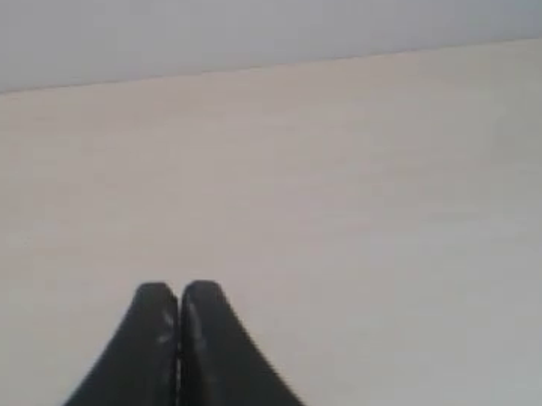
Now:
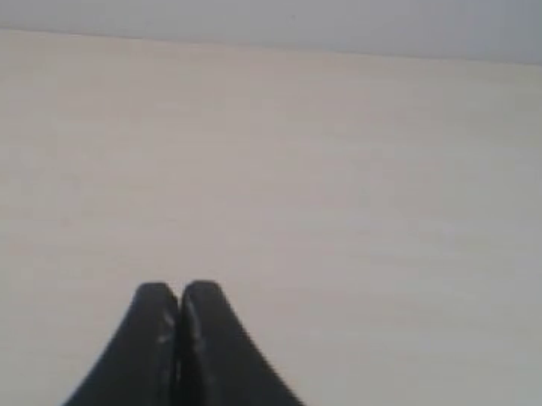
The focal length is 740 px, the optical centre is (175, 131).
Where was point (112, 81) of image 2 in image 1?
[44, 208]
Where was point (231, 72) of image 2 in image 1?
[192, 148]
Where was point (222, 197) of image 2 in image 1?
out of view
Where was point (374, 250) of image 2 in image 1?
out of view
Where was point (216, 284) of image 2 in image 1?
on the gripper
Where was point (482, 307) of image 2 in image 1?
out of view
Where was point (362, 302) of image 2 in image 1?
out of view
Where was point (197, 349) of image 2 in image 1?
on the gripper
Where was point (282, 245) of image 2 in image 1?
out of view
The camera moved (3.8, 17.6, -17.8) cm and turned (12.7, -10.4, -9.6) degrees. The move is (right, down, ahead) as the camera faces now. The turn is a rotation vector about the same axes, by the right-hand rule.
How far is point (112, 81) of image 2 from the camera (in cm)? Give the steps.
In image 1: (44, 208)
Lens distortion: small
With the camera's turn undone = (44, 208) rotated by (-12.7, 10.4, 9.6) degrees = (151, 365)
Disparity in y = 365 − 81 = 284 px
Pixels from centre = 365 − 131 = 234 px
Depth = (focal length × move down − pixels from centre × move ahead) / disparity = (740 × 17.6 − 234 × (-17.8)) / 284 = (13024 − (-4165.2)) / 284 = 17189.2 / 284 = 60.5 cm
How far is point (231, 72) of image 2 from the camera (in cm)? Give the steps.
In image 1: (192, 148)
Lens distortion: small
With the camera's turn undone = (192, 148) rotated by (-12.7, 10.4, 9.6) degrees = (314, 332)
Disparity in y = 332 − 72 = 260 px
Pixels from centre = 332 − 131 = 201 px
Depth = (focal length × move down − pixels from centre × move ahead) / disparity = (740 × 17.6 − 201 × (-17.8)) / 260 = (13024 − (-3577.8)) / 260 = 16601.8 / 260 = 63.9 cm
